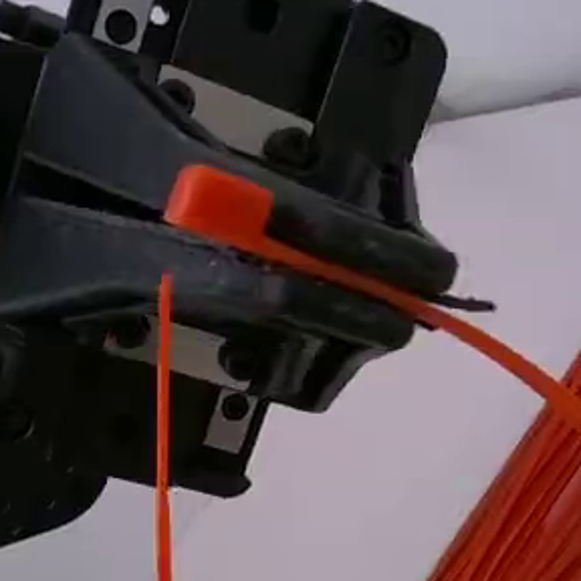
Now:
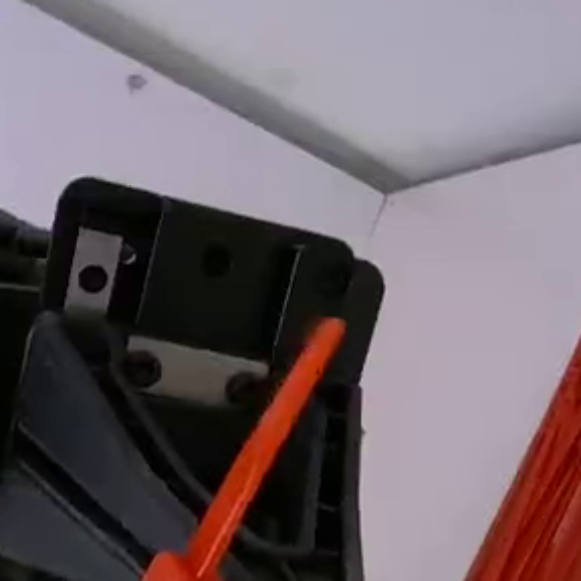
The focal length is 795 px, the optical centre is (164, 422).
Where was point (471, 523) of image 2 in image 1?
[475, 469]
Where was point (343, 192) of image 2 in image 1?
hidden
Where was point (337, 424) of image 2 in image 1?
moved
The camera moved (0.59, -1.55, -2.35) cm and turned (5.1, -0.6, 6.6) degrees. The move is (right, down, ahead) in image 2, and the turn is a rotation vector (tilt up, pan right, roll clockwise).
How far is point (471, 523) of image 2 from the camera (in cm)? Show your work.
Same point in image 1: (475, 469)
Lens distortion: small
Without the rotation = (475, 469) rotated by (-5.1, 0.6, -6.6) degrees = (494, 504)
Parallax in x = 494 − 471 = 23 px
Pixels from centre = 494 − 164 = 330 px
Depth = (focal length × move right − pixels from centre × move ahead) ÷ parallax = (795 × 0.59 − 330 × (-2.35)) ÷ 23 = (469.05 − (-775.5)) ÷ 23 = 1244.55 ÷ 23 = 54.1 cm
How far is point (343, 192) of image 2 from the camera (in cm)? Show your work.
Same point in image 1: hidden, so can't triangulate
Estimated depth ≈ 87.3 cm
